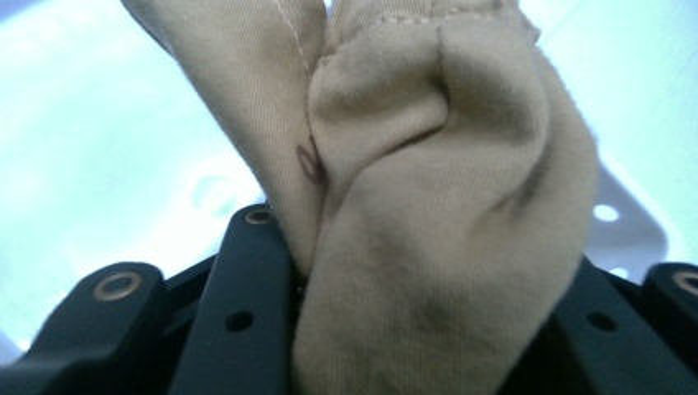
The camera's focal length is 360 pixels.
Question: camera to the cloth at <437, 190> distance pls
Answer: 5.8 centimetres

Question: Point <657, 125> closer than 50 centimetres to the lens?
Answer: yes

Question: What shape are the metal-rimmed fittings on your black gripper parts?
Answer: They are round, like small rings.

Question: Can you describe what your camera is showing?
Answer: A bunched-up piece of tan fabric with stitched seams is held up close between my black gripper's fingers, against a bright, pale background.

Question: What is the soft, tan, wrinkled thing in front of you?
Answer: A piece of stitched cloth

Question: How far does the camera sit from point <465, 287>?
Answer: 5.4 centimetres

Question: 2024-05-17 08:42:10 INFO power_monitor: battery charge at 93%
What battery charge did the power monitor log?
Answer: The power monitor logged a battery charge of 93%.

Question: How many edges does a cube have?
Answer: Twelve edges

